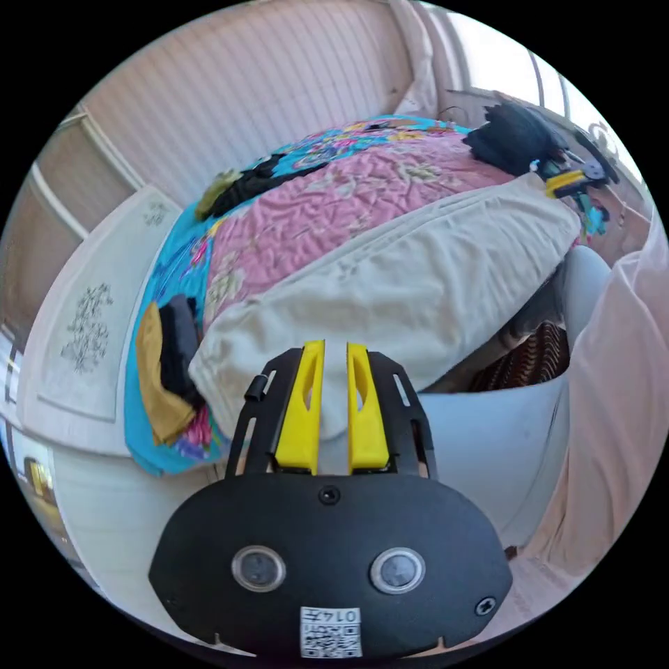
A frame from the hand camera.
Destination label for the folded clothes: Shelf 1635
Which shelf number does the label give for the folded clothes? Shelf 1635
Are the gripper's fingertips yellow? Yes, they are.
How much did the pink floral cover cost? The photo can't show that.
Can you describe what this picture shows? A black gripper with yellow fingers points at a bed with pink and blue floral covers, where a large pale garment and several darker pieces of clothing are lying.
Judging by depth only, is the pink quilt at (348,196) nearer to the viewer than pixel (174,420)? nope
